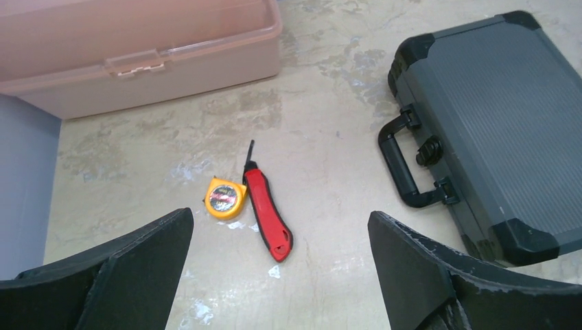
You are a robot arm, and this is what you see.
Q1. In 3D, how far are the fingertips from the case at pixel (x=486, y=82)? No need to be exact.
A1. 39 centimeters

Q2. how far sideways is the lid at pixel (x=71, y=39) from the tool tip
No need to be exact.
A2. 28 centimeters to the left

Q3. Looking at the gripper, is the carry handle off to its left or its right?
A3. right

Q4. Given the gripper's current pointing direction, how far ahead of the fingertips is the lid at pixel (x=71, y=39)? No need to be exact.
A4. 29 centimeters

